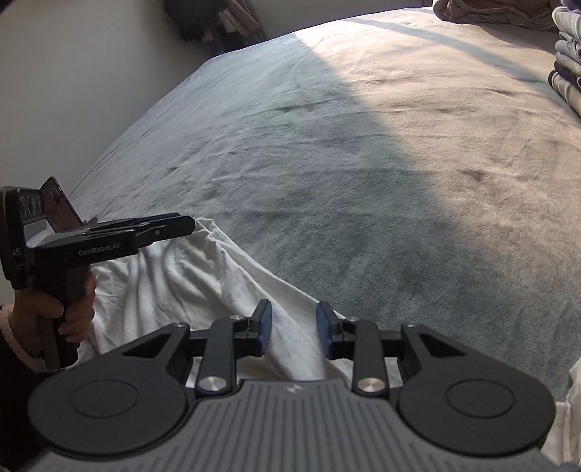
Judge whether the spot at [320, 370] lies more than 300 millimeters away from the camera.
No.
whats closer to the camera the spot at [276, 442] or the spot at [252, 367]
spot at [276, 442]
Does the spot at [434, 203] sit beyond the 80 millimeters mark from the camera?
Yes.
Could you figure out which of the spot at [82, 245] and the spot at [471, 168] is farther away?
spot at [471, 168]
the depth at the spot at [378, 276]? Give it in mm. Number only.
167
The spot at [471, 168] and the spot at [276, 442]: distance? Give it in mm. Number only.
238
